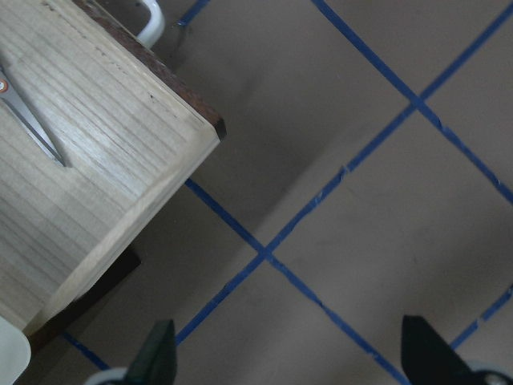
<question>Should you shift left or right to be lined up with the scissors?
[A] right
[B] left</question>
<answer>B</answer>
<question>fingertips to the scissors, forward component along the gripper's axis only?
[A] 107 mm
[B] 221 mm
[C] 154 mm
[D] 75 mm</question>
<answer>C</answer>
